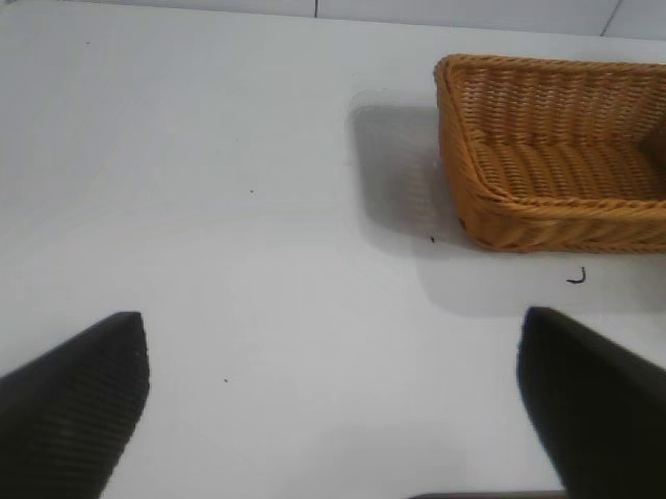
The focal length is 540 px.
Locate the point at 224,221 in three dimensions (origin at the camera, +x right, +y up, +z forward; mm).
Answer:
(-101, 13, 470)

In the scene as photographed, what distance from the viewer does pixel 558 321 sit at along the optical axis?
10.8 centimetres

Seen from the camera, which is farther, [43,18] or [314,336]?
[43,18]

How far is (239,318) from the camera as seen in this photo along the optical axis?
0.415 meters

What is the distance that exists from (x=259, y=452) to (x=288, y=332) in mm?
90

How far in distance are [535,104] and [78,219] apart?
1.463 feet

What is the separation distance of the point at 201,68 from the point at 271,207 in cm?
21.9

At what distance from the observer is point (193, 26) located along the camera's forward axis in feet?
2.111

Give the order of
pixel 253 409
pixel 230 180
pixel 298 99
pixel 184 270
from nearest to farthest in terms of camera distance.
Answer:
pixel 253 409 → pixel 184 270 → pixel 230 180 → pixel 298 99

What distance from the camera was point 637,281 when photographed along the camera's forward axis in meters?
0.471

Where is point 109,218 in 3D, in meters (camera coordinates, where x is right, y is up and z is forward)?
(-0.198, 0.015, 0.462)

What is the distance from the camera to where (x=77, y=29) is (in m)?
0.625

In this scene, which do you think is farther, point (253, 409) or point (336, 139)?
point (336, 139)

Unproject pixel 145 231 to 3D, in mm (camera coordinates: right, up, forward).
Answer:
(-166, 4, 457)

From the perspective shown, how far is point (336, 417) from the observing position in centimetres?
37.8

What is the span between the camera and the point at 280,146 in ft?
1.762

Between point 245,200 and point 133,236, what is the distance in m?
0.101

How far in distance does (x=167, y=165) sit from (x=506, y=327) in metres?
0.339

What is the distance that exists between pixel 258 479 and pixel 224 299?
5.40 inches

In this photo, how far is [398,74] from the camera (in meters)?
0.629

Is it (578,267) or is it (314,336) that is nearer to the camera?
(314,336)

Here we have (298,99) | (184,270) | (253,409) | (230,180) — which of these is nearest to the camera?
(253,409)

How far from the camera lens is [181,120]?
0.546 metres
